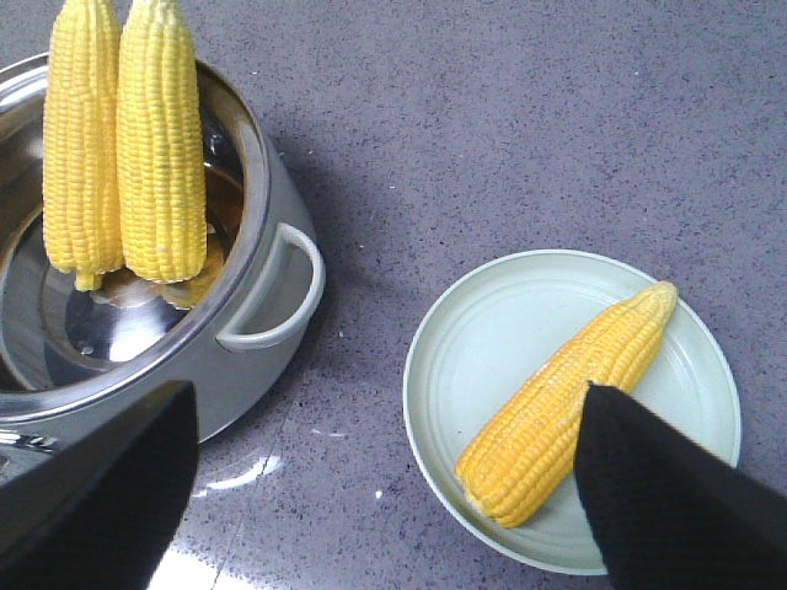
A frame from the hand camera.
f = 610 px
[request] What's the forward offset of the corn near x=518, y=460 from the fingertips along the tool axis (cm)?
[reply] About 17.4 cm along the axis.
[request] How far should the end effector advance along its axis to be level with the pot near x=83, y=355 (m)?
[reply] 0.260 m from the fingertips.
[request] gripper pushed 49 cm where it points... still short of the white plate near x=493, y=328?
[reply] No.
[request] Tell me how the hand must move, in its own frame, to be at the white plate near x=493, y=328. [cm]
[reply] It's 7.0 cm right, 10.9 cm down and 26.8 cm forward.
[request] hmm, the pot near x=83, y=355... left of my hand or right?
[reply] That's left.
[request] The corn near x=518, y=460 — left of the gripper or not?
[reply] No.
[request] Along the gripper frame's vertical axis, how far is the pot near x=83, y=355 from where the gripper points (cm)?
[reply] The up/down offset of the pot near x=83, y=355 from the tool axis, in the gripper's own frame, is 12.3 cm down.
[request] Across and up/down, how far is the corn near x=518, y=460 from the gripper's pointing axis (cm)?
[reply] The alignment correction needed for the corn near x=518, y=460 in the gripper's own frame is 7.0 cm right and 14.3 cm down.
